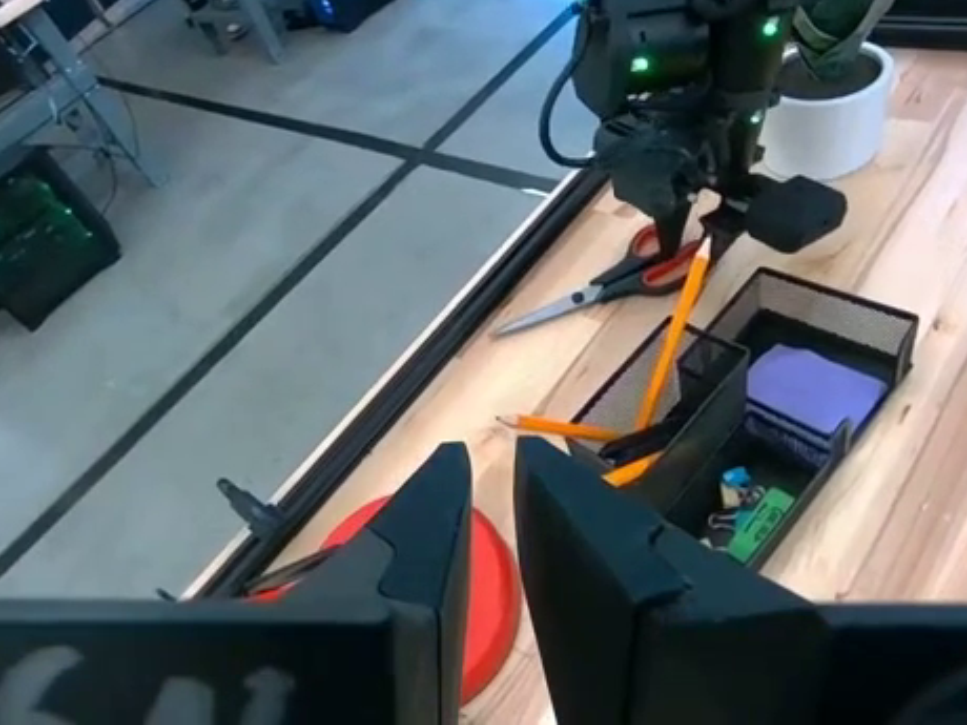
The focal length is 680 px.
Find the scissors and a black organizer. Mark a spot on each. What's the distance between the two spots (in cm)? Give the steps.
Scissors: at (631, 276), depth ≈ 56.1 cm
Black organizer: at (780, 314), depth ≈ 49.0 cm
Difference across the image ≈ 9.5 cm
Depth difference = 56.1 − 49.0 = 7.1 cm
Total distance = √(difference across the image² + depth difference²) = √(9.5² + 7.1²) = 11.9 cm
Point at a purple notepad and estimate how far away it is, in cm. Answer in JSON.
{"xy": [818, 391], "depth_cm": 44.4}
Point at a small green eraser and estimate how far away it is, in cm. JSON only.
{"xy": [768, 515], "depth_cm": 40.3}
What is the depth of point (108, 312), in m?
2.43
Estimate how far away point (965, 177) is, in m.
0.53
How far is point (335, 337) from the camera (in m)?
1.95
